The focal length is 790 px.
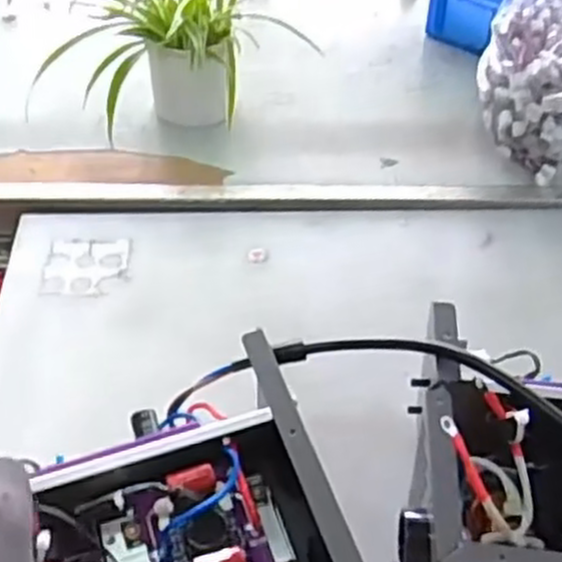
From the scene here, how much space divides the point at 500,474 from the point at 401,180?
42.9 centimetres

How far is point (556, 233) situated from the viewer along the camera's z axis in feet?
2.56

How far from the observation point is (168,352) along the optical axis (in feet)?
2.25

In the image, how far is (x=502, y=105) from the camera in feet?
2.65

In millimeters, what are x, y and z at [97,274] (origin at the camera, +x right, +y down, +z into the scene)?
(-171, -5, 740)

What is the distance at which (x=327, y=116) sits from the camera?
0.90 metres

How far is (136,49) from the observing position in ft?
2.68

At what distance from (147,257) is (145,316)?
0.07 m

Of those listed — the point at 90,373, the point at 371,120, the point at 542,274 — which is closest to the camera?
the point at 90,373

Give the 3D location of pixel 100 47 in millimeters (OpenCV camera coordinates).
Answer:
(-184, -238, 816)

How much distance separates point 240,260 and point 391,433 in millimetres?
223

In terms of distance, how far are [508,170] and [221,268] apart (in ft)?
1.06

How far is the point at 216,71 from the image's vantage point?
816mm

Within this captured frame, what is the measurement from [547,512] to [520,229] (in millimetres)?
348

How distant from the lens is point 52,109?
83.2 cm

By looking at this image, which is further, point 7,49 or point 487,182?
point 7,49

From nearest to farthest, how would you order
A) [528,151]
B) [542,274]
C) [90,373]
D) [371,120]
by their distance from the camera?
1. [90,373]
2. [542,274]
3. [528,151]
4. [371,120]

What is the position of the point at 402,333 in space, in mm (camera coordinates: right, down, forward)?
(107, 46, 693)

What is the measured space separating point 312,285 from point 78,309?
8.38 inches

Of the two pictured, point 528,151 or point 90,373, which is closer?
point 90,373

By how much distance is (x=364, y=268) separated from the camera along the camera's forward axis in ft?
2.42

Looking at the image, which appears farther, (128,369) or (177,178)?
(177,178)

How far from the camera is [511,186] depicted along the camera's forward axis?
32.42 inches
